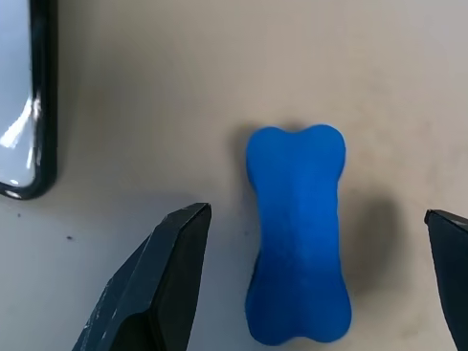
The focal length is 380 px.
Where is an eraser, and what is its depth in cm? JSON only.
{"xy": [298, 235], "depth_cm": 11.5}
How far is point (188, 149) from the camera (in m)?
0.14
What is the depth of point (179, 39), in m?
0.14
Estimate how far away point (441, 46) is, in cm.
14.7
